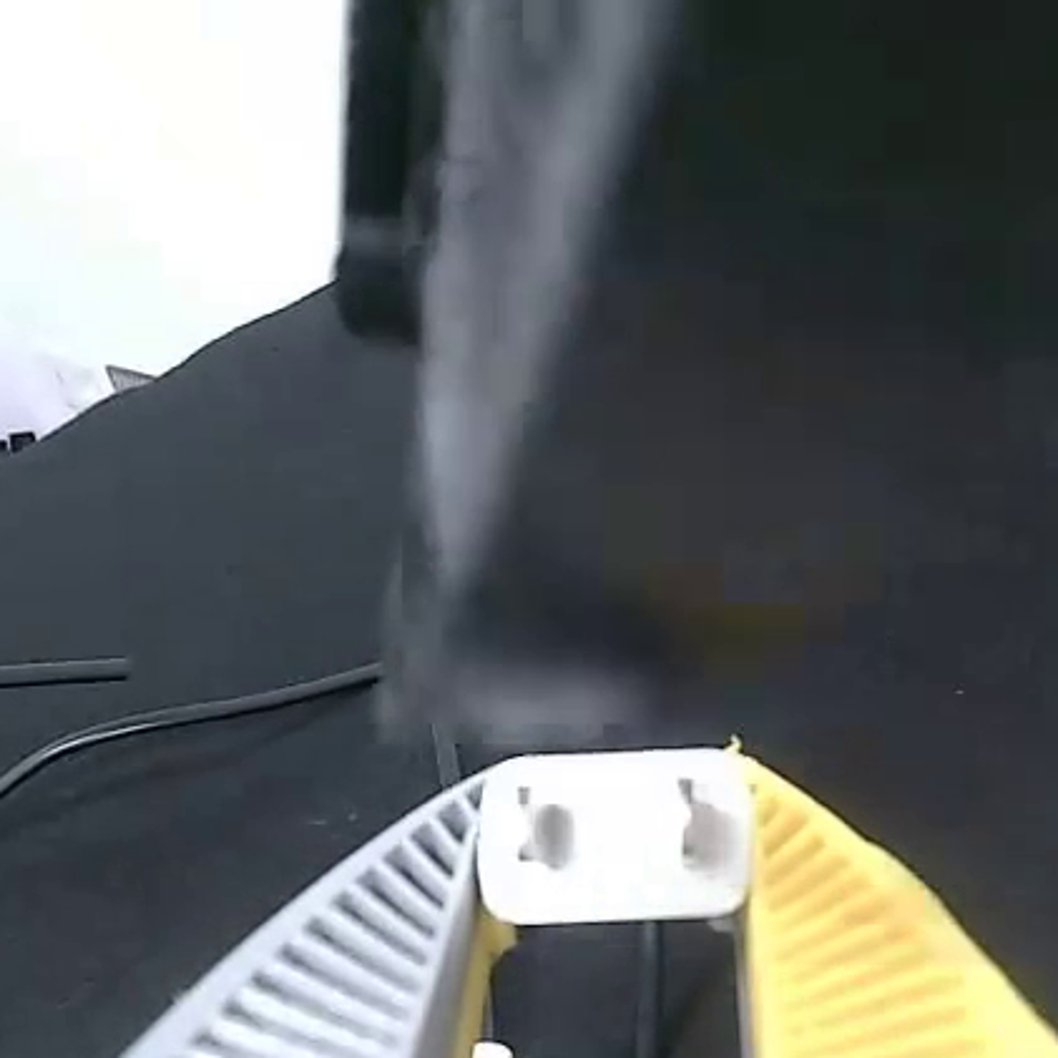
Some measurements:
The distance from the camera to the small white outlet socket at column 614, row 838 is 11 cm.
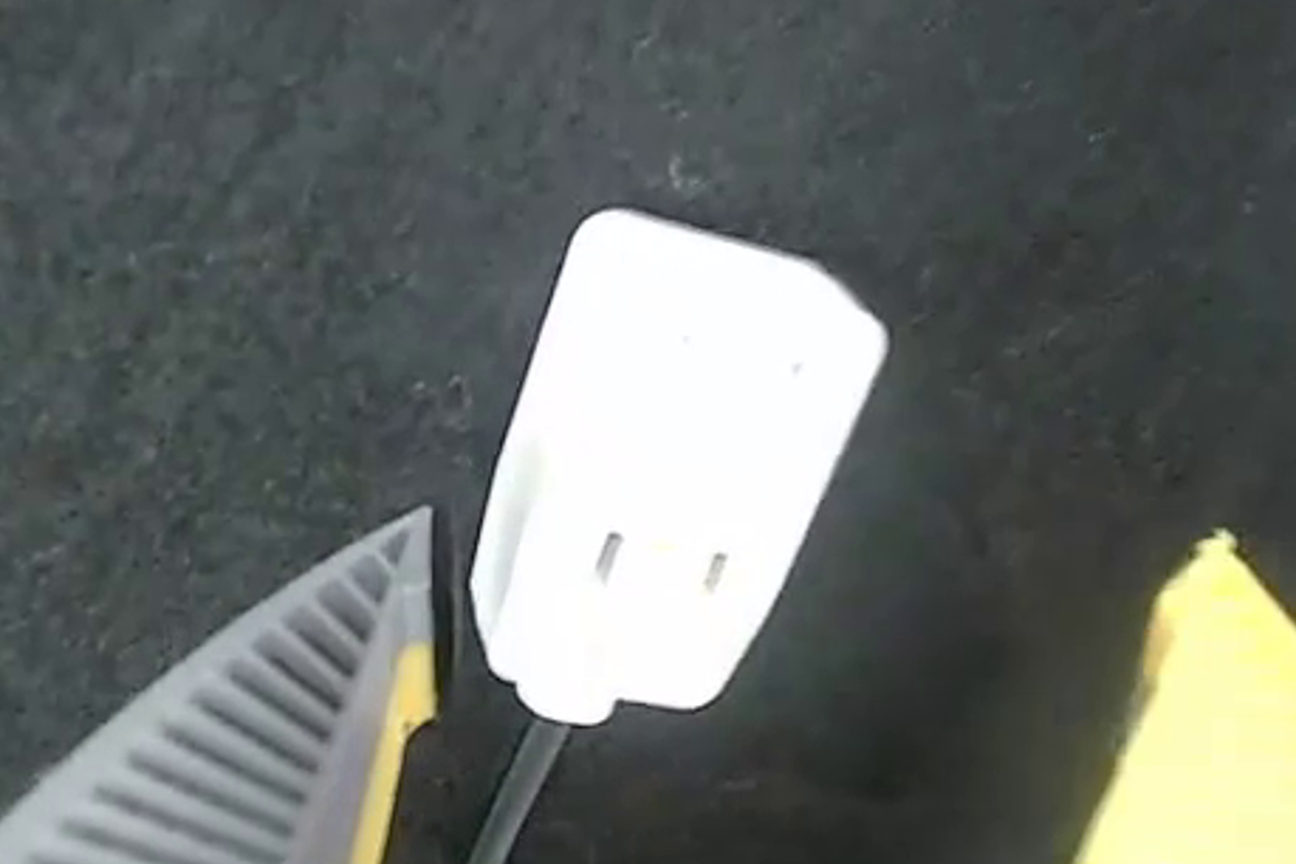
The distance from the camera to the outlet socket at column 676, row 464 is 13 cm.
